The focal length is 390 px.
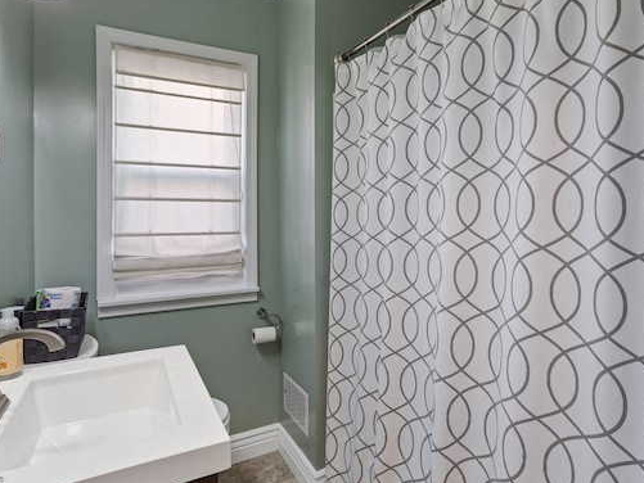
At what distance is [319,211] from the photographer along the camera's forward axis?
5.99 feet

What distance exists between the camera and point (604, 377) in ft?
2.58

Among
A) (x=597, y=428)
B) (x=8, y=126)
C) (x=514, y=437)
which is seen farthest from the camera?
(x=8, y=126)

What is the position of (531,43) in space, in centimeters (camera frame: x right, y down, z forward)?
(51, -48, 92)

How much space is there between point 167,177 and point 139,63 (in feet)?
1.82

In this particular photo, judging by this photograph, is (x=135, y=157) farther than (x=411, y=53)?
Yes

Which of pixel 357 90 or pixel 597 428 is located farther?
pixel 357 90

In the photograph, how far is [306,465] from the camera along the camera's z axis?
1.90 meters

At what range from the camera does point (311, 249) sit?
73.0 inches

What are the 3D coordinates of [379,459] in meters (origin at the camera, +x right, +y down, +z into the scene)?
(0.22, 0.83, 1.44)

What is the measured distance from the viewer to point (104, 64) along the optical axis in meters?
1.86

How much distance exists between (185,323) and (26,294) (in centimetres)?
67

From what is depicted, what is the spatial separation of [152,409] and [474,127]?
50.8 inches

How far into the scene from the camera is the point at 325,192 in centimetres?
183

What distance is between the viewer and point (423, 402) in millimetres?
1310

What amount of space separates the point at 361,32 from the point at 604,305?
64.5 inches

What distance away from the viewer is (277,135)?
222cm

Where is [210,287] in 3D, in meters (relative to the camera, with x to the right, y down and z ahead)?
(-0.60, 0.25, 2.12)

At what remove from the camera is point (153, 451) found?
81cm

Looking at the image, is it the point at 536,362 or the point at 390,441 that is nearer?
the point at 536,362

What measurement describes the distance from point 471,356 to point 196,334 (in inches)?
58.1

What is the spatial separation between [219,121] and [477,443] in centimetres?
188

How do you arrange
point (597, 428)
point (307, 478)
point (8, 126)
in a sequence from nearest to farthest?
point (597, 428), point (8, 126), point (307, 478)
